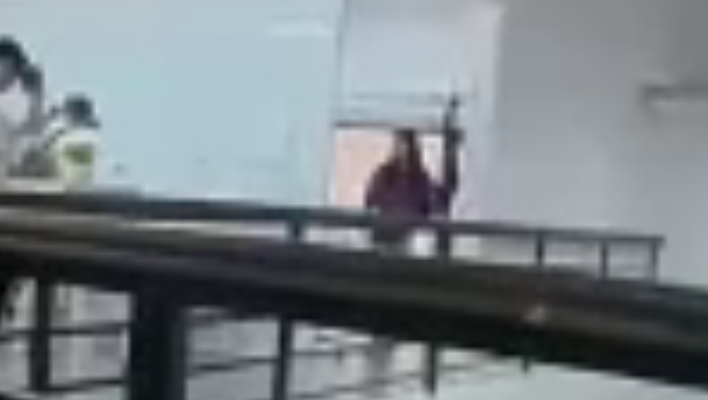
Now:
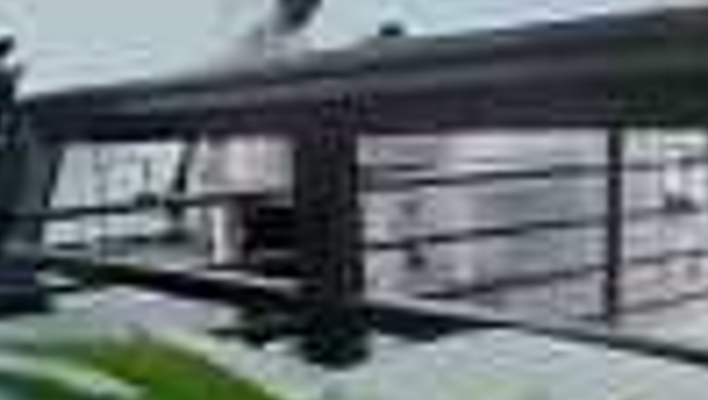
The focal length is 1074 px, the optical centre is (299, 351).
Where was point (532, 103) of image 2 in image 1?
[365, 315]
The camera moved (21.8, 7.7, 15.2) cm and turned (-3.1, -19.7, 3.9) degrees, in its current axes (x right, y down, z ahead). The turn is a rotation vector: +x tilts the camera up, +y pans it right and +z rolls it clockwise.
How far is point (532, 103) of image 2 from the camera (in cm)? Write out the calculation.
Match in image 1: (365, 315)
Lens distortion: small
Without the rotation = (365, 315) rotated by (3.1, 19.7, -3.9) degrees = (755, 232)
Disparity in x = 755 - 532 = 223 px
Pixels from centre = 755 - 299 = 456 px
Depth = (focal length * move right - pixels from centre * move ahead) / disparity = (1074 * 21.8 - 456 * 15.2) / 223 = (23413.2 - 6931.2) / 223 = 16482 / 223 = 73.9 cm
